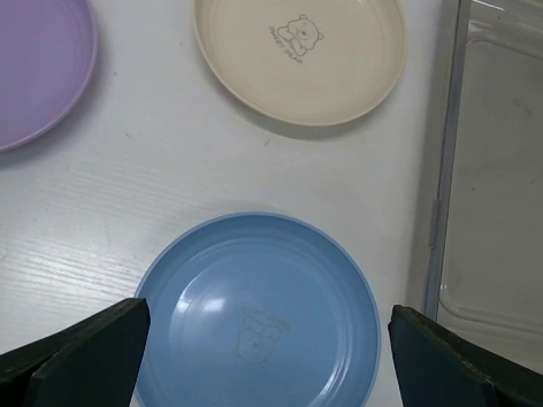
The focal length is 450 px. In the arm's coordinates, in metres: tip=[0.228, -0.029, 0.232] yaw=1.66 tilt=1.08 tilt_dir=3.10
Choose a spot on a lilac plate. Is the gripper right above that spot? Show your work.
Lilac plate: at (6, 50)
Going straight down, the gripper lands at: (213, 330)
Gap right in the picture: about -0.173 m
Gap up in the picture: about 0.219 m
Picture right, in the arm's axes = (cos(yaw), sin(yaw)) = (cos(1.66), sin(1.66)) = (-0.089, 0.996)
Picture up, in the arm's axes = (-sin(yaw), cos(yaw)) = (-0.996, -0.089)
Move = gap right * picture right + gap up * picture up = -0.173 * (-0.089, 0.996) + 0.219 * (-0.996, -0.089) = (-0.203, -0.192) m
New position = tip + move = (0.228, -0.029) + (-0.203, -0.192) = (0.025, -0.221) m
Length of the move = sqrt((-0.203)^2 + (-0.192)^2) = 0.279 m
Lined up (within 0.02 m)? 0.279 >= 0.02, so no
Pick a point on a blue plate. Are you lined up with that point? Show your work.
Blue plate: at (259, 366)
Going straight down, the gripper lands at: (213, 330)
Gap right in the picture: about 0.038 m
Gap up in the picture: about -0.027 m
Picture right, in the arm's axes = (cos(yaw), sin(yaw)) = (cos(1.66), sin(1.66)) = (-0.089, 0.996)
Picture up, in the arm's axes = (-sin(yaw), cos(yaw)) = (-0.996, -0.089)
Move = gap right * picture right + gap up * picture up = 0.038 * (-0.089, 0.996) + (-0.027) * (-0.996, -0.089) = (0.024, 0.040) m
New position = tip + move = (0.228, -0.029) + (0.024, 0.040) = (0.252, 0.011) m
Length of the move = sqrt(0.024^2 + 0.040^2) = 0.047 m
Lined up (within 0.02 m)? 0.047 >= 0.02, so no
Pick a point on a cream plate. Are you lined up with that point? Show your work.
Cream plate: at (311, 53)
Going straight down, the gripper lands at: (213, 330)
Gap right in the picture: about 0.080 m
Gap up in the picture: about 0.257 m
Picture right, in the arm's axes = (cos(yaw), sin(yaw)) = (cos(1.66), sin(1.66)) = (-0.089, 0.996)
Picture up, in the arm's axes = (-sin(yaw), cos(yaw)) = (-0.996, -0.089)
Move = gap right * picture right + gap up * picture up = 0.080 * (-0.089, 0.996) + 0.257 * (-0.996, -0.089) = (-0.263, 0.057) m
New position = tip + move = (0.228, -0.029) + (-0.263, 0.057) = (-0.035, 0.028) m
Length of the move = sqrt((-0.263)^2 + 0.057^2) = 0.269 m
Lined up (within 0.02 m)? 0.269 >= 0.02, so no
